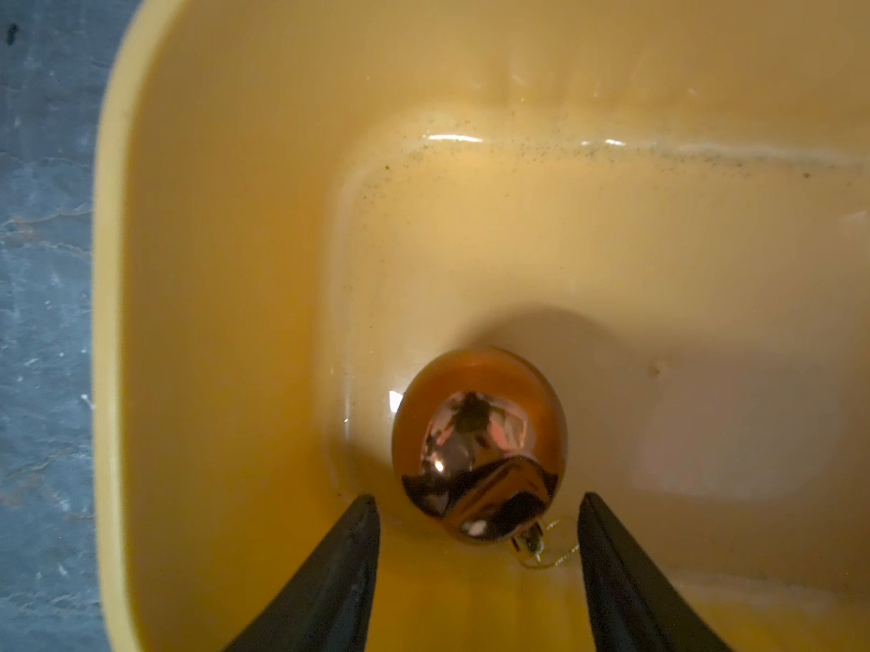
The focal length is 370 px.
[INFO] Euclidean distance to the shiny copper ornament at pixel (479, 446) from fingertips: 2.6 cm
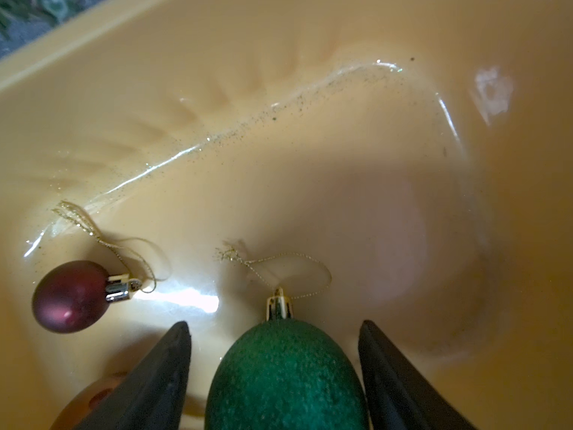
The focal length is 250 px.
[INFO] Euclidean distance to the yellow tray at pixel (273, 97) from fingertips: 9.3 cm
